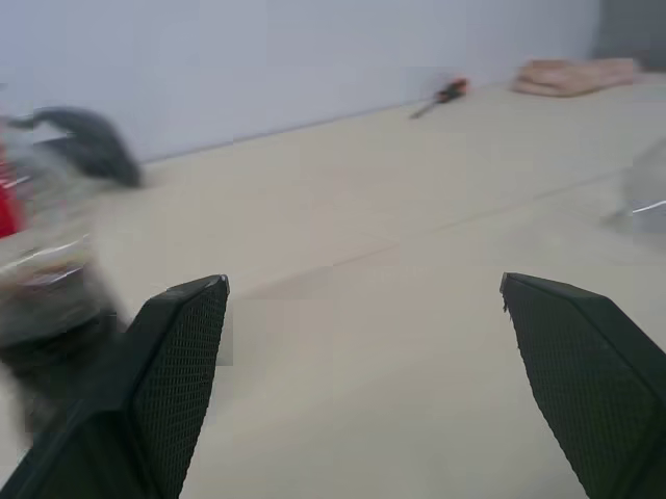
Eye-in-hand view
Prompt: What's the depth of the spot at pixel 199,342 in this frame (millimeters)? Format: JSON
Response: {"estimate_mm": 81}

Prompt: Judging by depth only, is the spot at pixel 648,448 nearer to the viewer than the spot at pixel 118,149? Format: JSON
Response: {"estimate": true}

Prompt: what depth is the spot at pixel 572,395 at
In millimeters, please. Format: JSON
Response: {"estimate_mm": 73}

